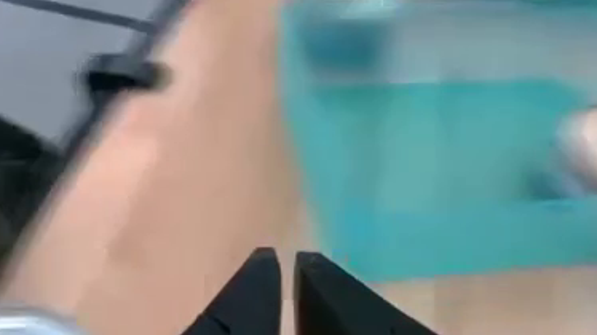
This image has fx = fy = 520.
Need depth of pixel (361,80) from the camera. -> 400 mm
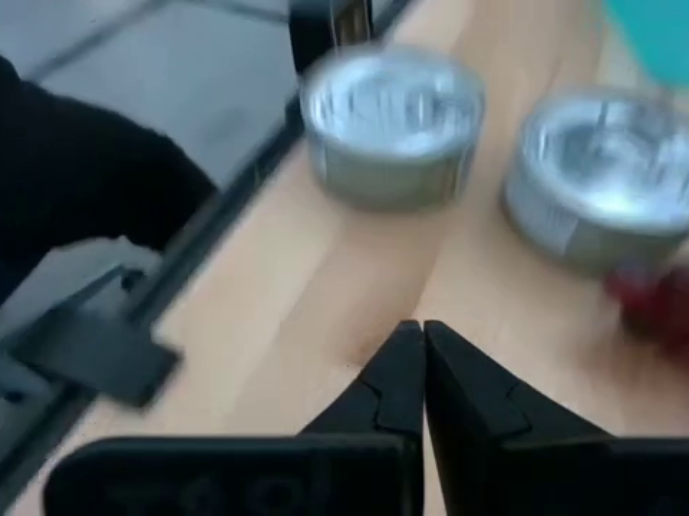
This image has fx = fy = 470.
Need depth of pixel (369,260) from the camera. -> 203 mm
